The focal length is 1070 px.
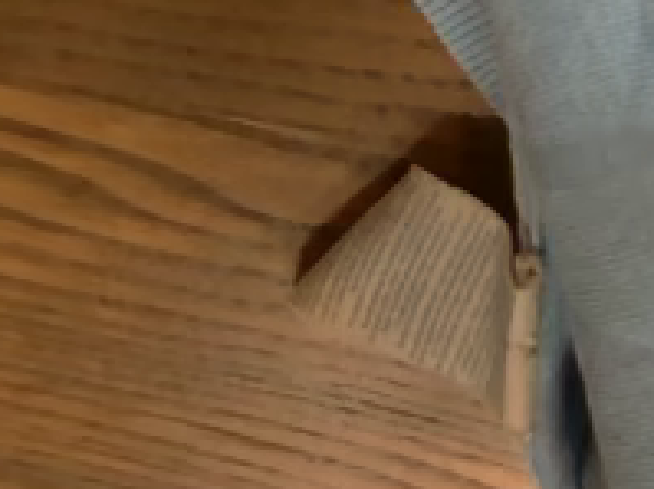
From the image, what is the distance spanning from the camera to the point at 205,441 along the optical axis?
0.613 ft

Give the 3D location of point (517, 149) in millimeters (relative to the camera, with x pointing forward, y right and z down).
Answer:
(143, 26, -13)

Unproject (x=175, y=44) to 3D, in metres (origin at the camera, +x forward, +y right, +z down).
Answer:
(0.153, -0.020, -0.027)

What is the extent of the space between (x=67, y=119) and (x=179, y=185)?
1.8 cm

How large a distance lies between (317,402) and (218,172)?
4.2cm

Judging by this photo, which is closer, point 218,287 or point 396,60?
point 396,60

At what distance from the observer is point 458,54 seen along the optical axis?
0.469ft

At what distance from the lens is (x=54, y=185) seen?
16.9cm

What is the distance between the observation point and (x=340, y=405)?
0.580 feet

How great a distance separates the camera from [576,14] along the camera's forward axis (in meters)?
0.134

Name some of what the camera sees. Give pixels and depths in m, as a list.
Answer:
- small beige label (412, 283): 0.159 m

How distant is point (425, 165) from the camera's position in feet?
0.502

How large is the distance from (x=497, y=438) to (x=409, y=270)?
3.5 cm

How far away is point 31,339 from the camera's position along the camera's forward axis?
18.4cm

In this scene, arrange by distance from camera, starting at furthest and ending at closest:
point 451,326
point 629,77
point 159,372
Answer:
1. point 159,372
2. point 451,326
3. point 629,77

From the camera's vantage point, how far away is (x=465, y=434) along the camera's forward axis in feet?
0.571

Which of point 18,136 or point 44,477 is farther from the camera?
point 44,477
